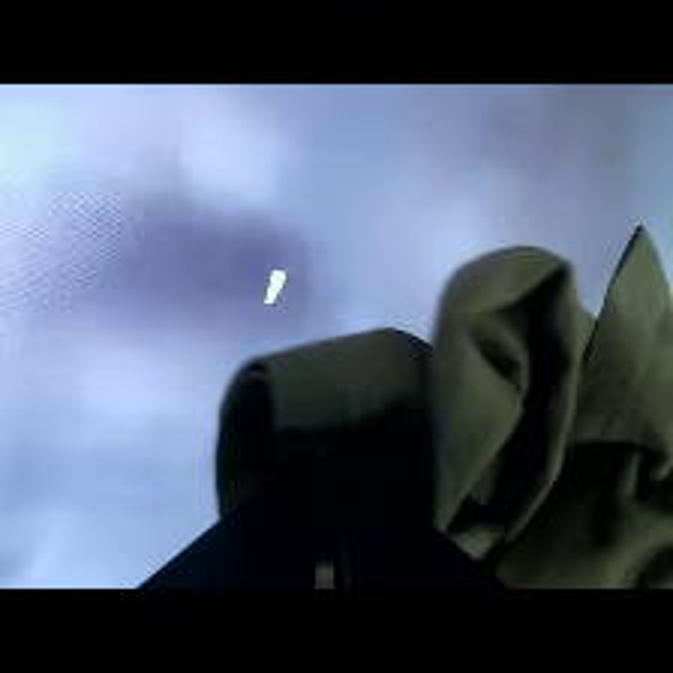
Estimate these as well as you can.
I'd like to know the distance between the spot at 169,413 and the spot at 172,509. Answer in centimetres.

2.8 cm

At what distance from the camera does the spot at 169,413 appear in centimetres?

17.3 cm

What's the straight distance from the spot at 443,160 over to the spot at 217,374 in centimetres?

8.5 cm

